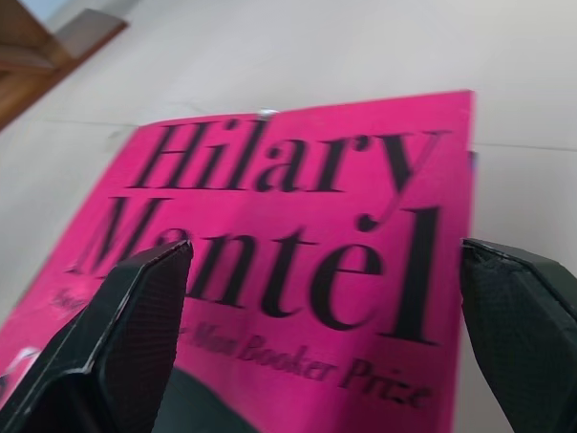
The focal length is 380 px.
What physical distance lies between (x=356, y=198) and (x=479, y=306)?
5.2 centimetres

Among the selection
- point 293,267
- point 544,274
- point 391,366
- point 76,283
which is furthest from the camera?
point 76,283

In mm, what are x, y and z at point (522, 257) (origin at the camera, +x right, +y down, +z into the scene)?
(48, 8, 77)

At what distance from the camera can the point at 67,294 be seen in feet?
0.519

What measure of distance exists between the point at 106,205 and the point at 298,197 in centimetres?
10.2

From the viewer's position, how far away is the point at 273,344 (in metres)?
0.110

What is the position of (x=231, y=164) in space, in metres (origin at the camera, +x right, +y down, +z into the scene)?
(-0.025, -0.022, 0.164)

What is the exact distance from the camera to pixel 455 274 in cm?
10.2

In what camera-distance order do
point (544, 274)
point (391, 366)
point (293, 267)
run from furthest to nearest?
point (293, 267) → point (391, 366) → point (544, 274)

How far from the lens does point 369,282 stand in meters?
0.109

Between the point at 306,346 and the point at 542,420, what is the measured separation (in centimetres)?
5.6

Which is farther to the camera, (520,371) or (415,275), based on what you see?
(415,275)

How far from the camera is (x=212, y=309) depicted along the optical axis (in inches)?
4.88

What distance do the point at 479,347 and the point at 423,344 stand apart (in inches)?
0.52

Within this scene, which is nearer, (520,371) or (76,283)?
(520,371)

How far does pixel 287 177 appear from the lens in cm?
14.6

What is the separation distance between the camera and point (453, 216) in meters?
0.111

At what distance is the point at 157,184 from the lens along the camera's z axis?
175mm

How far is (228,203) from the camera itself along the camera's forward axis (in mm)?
150

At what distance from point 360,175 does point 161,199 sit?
8.9 cm

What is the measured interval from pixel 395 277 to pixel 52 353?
83 millimetres

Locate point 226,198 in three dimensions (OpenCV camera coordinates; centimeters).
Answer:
(-2.5, -0.7, 15.2)
